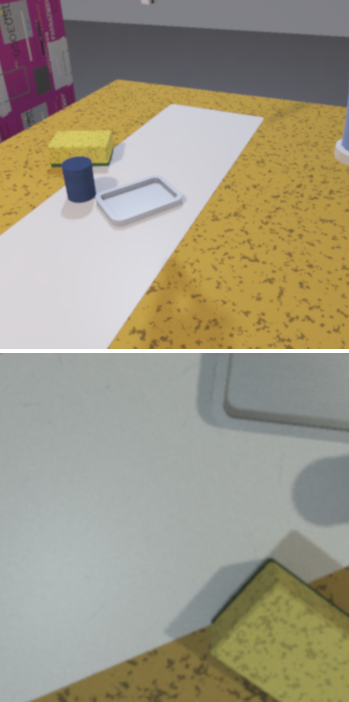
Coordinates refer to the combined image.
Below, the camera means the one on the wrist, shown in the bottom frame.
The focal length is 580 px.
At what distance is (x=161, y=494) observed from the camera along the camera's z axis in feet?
1.210

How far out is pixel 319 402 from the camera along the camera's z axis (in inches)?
13.32

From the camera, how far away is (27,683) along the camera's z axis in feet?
1.412

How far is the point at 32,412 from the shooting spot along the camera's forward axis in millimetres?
353

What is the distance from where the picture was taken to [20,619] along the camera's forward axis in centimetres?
41.0

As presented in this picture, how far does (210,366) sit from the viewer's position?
33.6 cm

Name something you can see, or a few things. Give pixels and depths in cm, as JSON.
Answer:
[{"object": "sponge", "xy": [299, 646], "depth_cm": 36.1}]
